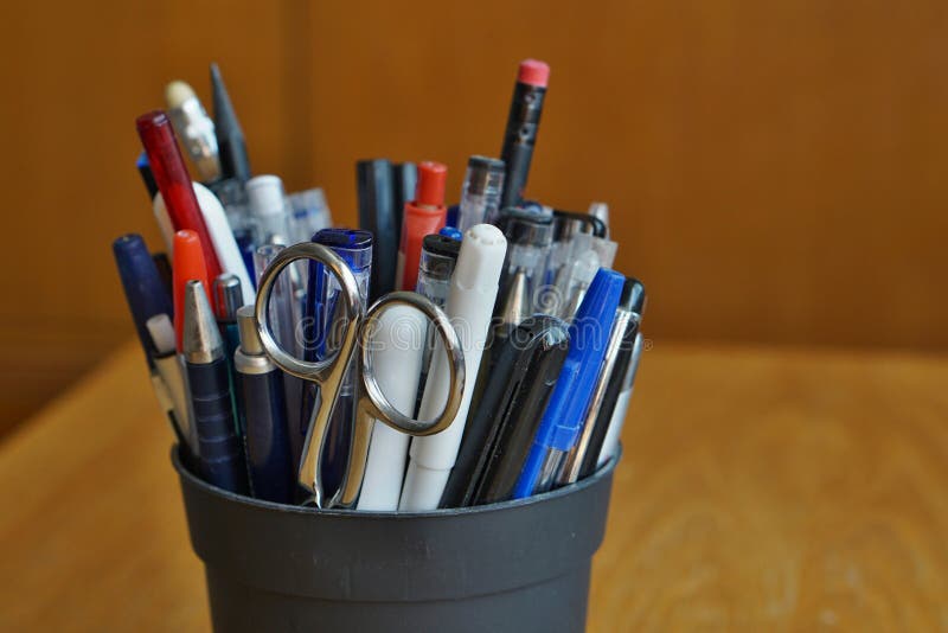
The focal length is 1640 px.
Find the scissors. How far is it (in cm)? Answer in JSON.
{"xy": [339, 363], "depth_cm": 40.8}
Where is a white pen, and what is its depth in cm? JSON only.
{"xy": [472, 338], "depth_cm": 40.7}
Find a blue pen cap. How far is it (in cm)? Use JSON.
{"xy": [582, 360], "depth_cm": 43.2}
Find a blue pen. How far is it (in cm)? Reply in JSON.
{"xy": [327, 340], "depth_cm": 42.1}
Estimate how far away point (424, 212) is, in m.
0.448
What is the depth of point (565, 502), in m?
0.439
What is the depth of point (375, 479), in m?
0.427
